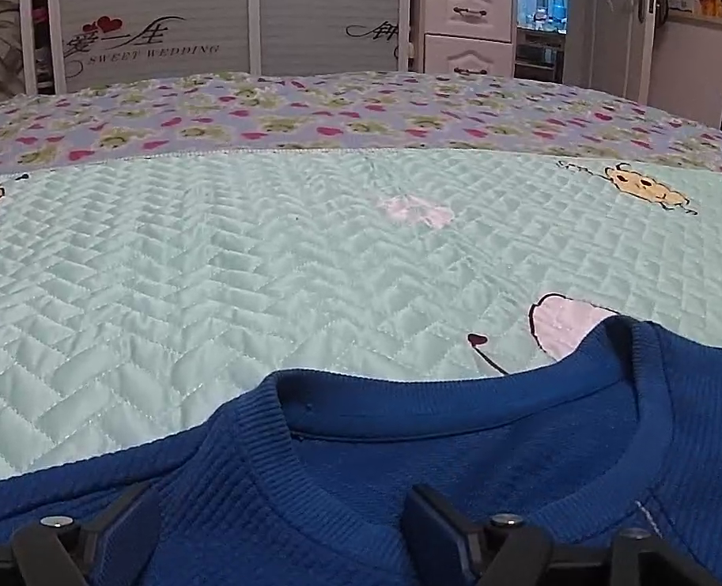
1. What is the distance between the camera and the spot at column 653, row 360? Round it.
21 cm.
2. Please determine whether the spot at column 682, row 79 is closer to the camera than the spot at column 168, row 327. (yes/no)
No.
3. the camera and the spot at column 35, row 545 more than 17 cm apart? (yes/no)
No.
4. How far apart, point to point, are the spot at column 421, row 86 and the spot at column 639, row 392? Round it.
91 cm.
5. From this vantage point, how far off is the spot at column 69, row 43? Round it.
172 cm.
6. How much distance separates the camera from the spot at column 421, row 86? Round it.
101 cm.
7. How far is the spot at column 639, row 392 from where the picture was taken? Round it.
20 cm.
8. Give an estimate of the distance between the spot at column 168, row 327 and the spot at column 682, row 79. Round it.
276 cm.
